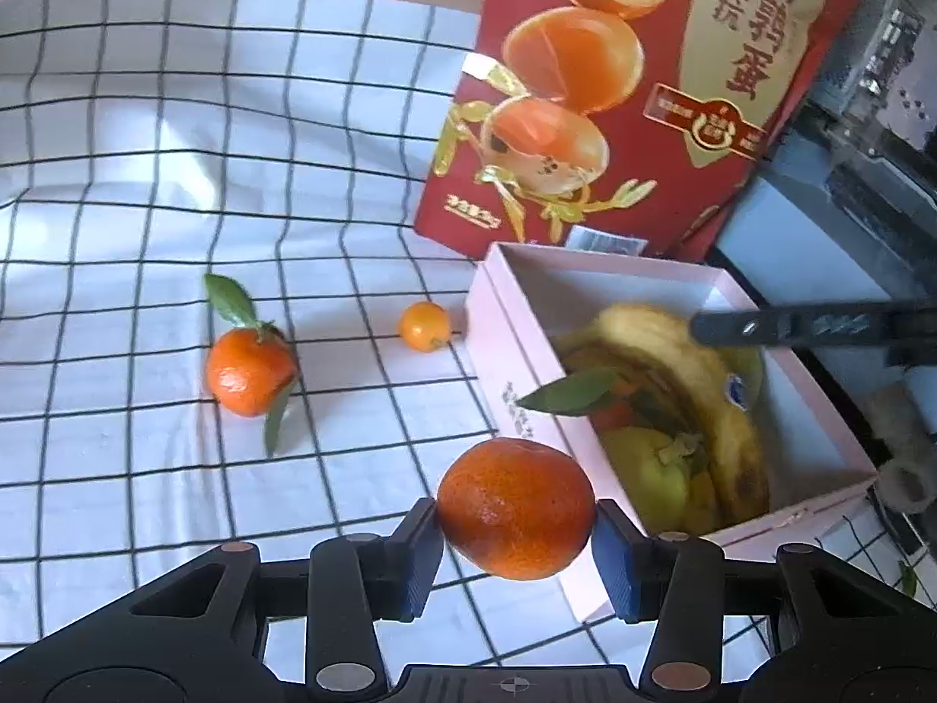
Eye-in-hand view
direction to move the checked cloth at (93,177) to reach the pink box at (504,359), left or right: right
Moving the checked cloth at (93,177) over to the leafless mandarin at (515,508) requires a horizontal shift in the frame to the right.
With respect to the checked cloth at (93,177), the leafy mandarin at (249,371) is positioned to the right in the frame.
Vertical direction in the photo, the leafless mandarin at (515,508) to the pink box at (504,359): up.
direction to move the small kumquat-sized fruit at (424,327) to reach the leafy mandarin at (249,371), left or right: left
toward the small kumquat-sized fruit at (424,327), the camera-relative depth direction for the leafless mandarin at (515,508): farther
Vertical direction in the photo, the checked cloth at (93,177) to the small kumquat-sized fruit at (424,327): down.
